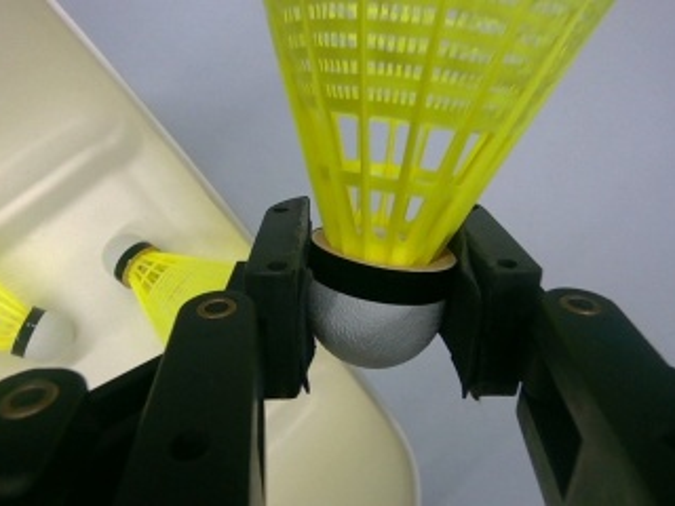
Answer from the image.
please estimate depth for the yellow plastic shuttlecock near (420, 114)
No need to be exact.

7 centimeters.

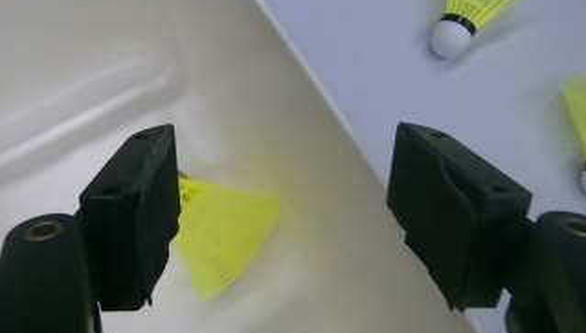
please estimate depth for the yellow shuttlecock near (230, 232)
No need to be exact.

22 centimeters.

